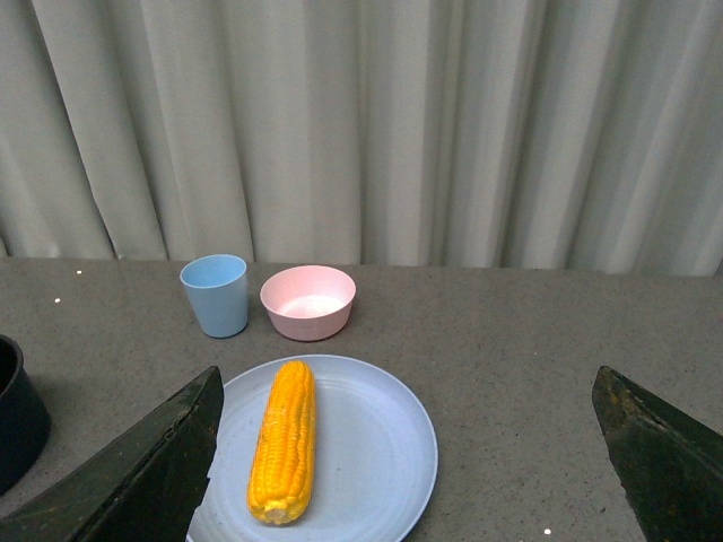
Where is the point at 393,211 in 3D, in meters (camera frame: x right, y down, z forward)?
(0.047, -0.097, 0.673)

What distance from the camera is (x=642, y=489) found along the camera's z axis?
0.274 ft

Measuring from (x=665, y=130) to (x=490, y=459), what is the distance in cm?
48.7

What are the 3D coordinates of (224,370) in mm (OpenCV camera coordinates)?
(-154, 106, 503)

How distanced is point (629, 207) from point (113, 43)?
732 mm

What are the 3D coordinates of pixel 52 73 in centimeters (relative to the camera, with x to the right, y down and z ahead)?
(-40.4, -26.5, 58.3)

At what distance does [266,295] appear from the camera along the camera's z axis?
56.5 centimetres

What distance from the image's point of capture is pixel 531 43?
557mm

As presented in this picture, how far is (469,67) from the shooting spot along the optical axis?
1.936ft

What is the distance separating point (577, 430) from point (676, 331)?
0.804ft

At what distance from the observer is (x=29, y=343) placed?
0.55 m

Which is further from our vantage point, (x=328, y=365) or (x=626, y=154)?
(x=626, y=154)

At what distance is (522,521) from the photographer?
13.78 inches

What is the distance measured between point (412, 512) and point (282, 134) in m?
0.48

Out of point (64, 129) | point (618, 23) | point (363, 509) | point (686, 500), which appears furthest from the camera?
point (64, 129)

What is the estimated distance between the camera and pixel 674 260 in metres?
0.69

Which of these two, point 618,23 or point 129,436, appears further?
point 618,23

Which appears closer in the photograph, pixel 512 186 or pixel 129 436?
pixel 129 436

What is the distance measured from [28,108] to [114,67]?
135 mm

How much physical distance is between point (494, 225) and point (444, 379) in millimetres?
289

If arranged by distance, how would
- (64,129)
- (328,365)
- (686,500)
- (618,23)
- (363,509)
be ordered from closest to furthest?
1. (686,500)
2. (363,509)
3. (328,365)
4. (618,23)
5. (64,129)

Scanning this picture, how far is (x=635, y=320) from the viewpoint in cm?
58.1

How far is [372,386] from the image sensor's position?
1.494 feet
